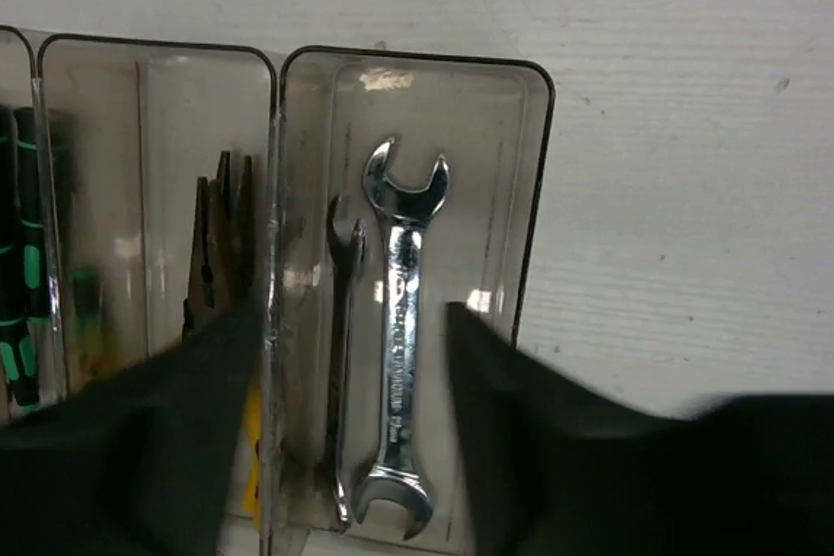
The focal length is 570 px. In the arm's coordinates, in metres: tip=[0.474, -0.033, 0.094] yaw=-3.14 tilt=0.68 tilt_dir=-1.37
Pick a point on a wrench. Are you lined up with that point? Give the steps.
Wrench: at (347, 255)
Where the gripper would land, going straight down: (391, 246)
Gap right in the image ≈ -0.018 m
Gap up in the image ≈ -0.005 m
Image right, in the arm's axes = (cos(yaw), sin(yaw)) = (cos(-3.14), sin(-3.14)) = (-1.000, -0.002)
Image up, in the arm's axes = (-sin(yaw), cos(yaw)) = (0.002, -1.000)
Move = gap right × image right + gap up × image up = -0.018 × (-1.000, -0.002) + (-0.005) × (0.002, -1.000) = (0.018, 0.005) m
New position = tip + move = (0.474, -0.033) + (0.018, 0.005) = (0.492, -0.028) m
Distance to move = √(0.018² + 0.005²) = 0.019 m
Lined up (within 0.02 m)? 0.019 < 0.02, so yes
